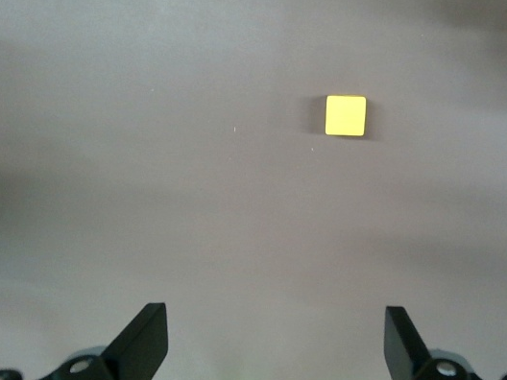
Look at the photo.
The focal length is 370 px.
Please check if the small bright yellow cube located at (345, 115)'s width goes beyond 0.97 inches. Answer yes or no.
yes
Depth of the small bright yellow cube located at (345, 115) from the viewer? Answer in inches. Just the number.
18.8
